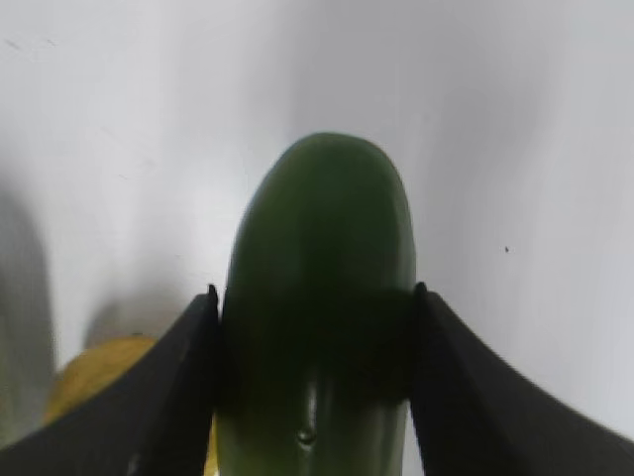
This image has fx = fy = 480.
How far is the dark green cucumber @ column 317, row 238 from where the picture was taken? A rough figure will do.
10 centimeters
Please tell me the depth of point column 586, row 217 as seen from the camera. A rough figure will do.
22 centimeters
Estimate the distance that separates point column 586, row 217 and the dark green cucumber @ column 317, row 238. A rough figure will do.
18 centimeters
